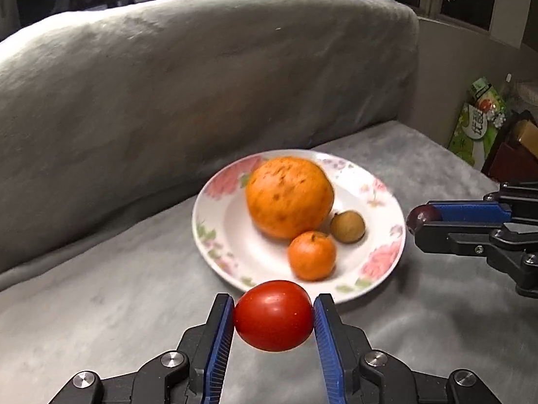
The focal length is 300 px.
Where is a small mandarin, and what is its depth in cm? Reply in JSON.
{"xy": [312, 255], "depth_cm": 21.4}
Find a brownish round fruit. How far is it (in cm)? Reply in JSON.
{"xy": [347, 227], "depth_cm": 24.6}
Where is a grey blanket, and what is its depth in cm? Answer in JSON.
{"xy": [123, 291], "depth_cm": 21.9}
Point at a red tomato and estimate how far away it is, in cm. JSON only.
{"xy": [273, 316], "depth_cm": 10.8}
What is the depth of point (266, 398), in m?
0.169
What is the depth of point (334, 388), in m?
0.075
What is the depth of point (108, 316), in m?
0.202
